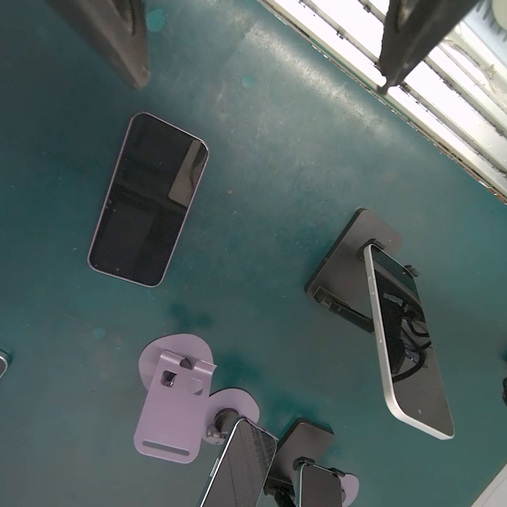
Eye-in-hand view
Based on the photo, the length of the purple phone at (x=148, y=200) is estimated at 15 centimeters.
